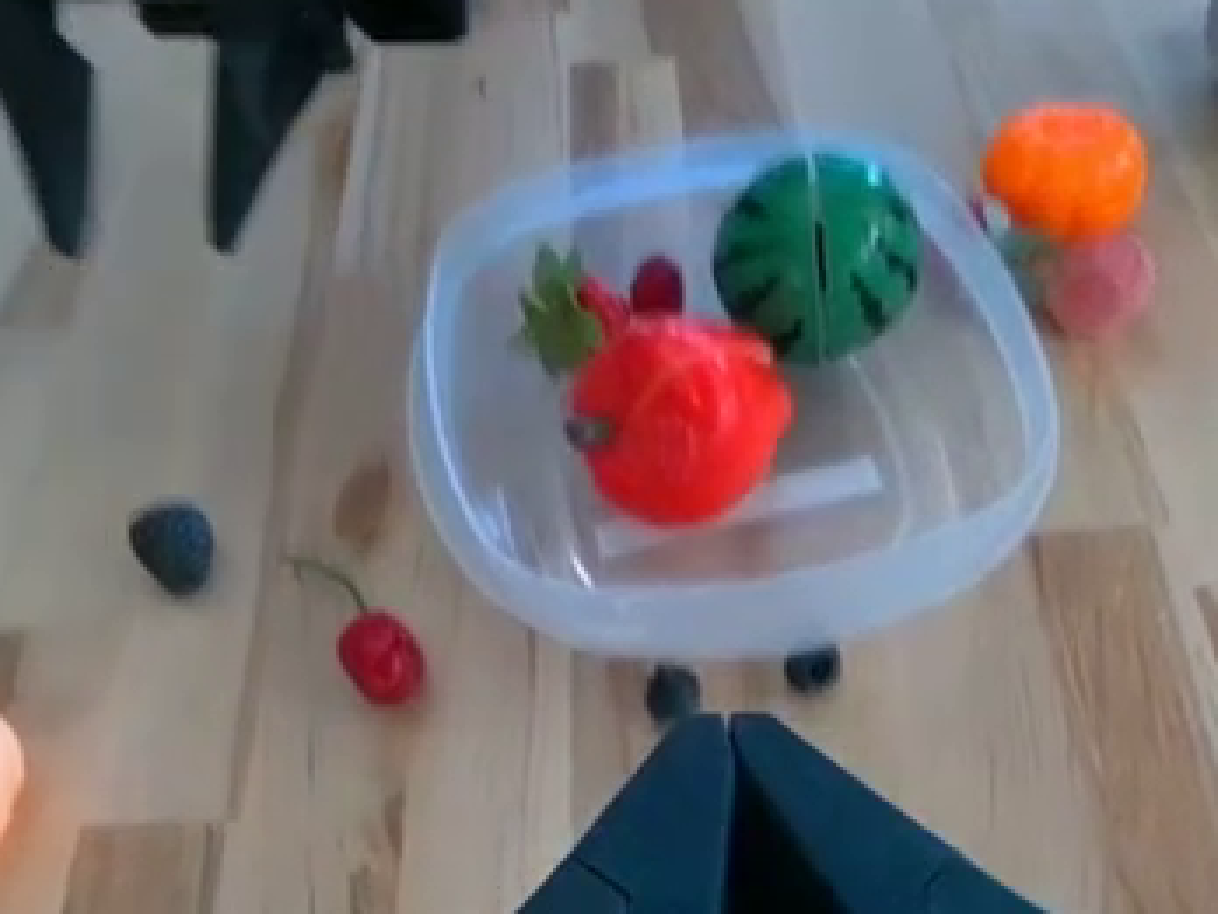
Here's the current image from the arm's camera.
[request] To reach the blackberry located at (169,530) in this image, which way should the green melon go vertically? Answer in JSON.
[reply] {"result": "down"}
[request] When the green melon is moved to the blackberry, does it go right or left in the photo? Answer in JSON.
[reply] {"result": "left"}
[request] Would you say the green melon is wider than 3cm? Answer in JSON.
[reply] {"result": true}
